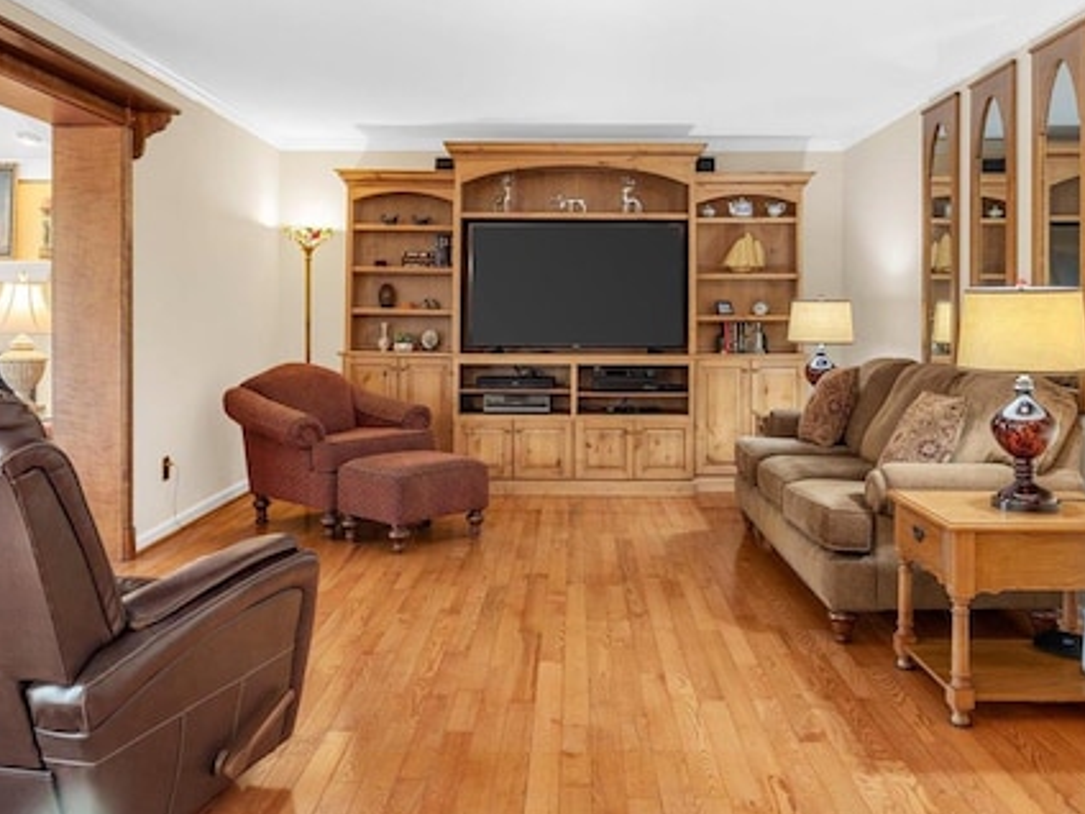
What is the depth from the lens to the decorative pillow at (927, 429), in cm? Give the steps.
Opposite edges: (879, 465), (962, 398)
Physical size across the view ~ 44.0 cm
Apparent size = sqrt((962 - 879)**2 + (465 - 398)**2) = 107 px
Focal length ~ 980 px
Distance from the camera = focal length * physical size / apparent size = 980 * 44.0 / 107 = 403.0 cm
